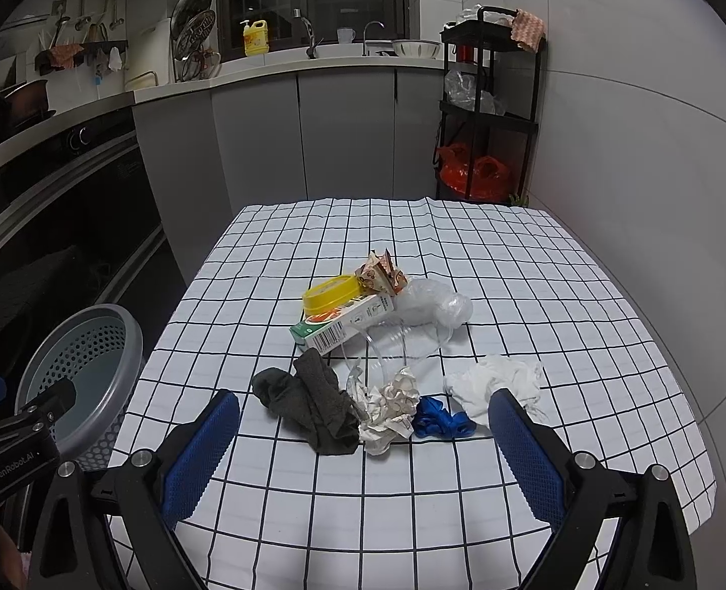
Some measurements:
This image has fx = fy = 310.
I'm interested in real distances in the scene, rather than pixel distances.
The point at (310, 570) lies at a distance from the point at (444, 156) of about 109.1 cm.
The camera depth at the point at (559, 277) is 41.8 cm.
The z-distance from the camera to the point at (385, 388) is 22.7 cm.
